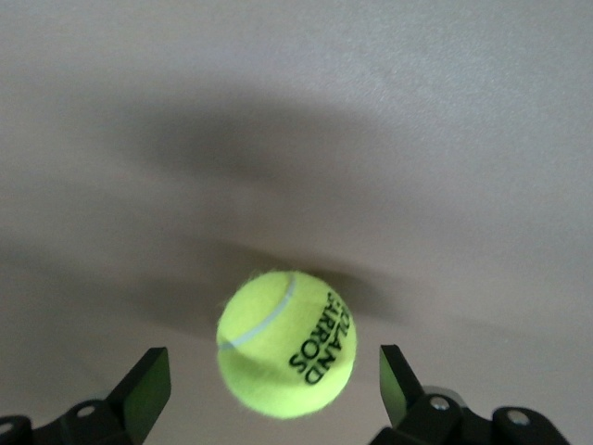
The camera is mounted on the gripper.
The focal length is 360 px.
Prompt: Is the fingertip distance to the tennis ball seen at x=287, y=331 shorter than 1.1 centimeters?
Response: no

